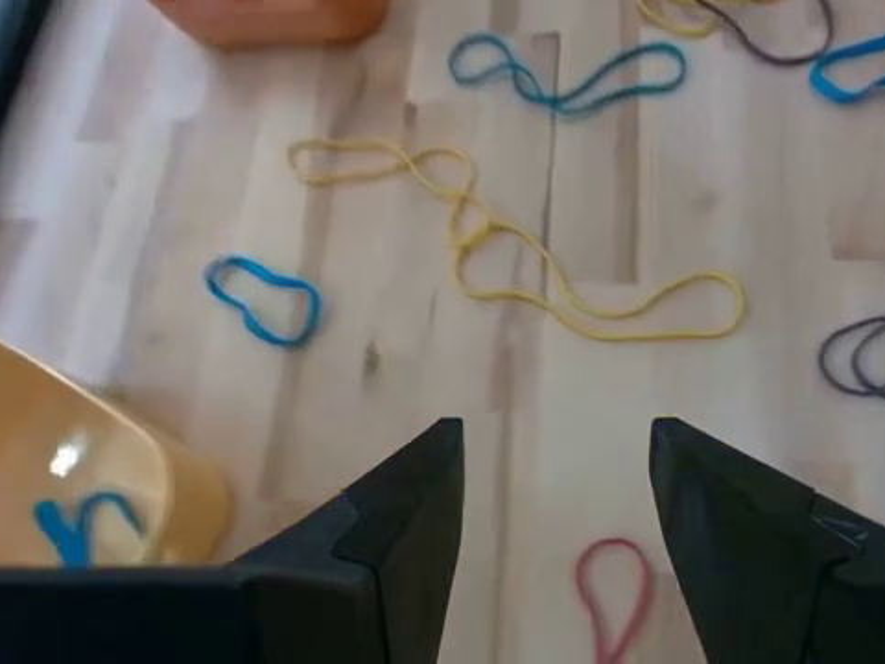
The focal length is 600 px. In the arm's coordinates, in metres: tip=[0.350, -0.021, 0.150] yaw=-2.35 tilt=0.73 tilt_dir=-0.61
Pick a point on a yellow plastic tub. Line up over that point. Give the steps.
Yellow plastic tub: at (23, 441)
Going straight down, the gripper lands at: (586, 513)
Offset right in the image ≈ -0.286 m
Offset up in the image ≈ 0.039 m
Image right, in the arm's axes = (cos(yaw), sin(yaw)) = (cos(-2.35), sin(-2.35)) = (-0.703, -0.711)
Image up, in the arm's axes = (-sin(yaw), cos(yaw)) = (0.711, -0.703)
Move = offset right · image right + offset up · image up = -0.286 · (-0.703, -0.711) + 0.039 · (0.711, -0.703) = (0.229, 0.176) m
Target = tip + move = (0.350, -0.021) + (0.229, 0.176) = (0.579, 0.155) m
Length of the move = √(0.229² + 0.176²) = 0.289 m
Lined up already (within 0.02 m)? 0.289 ≥ 0.02, so no
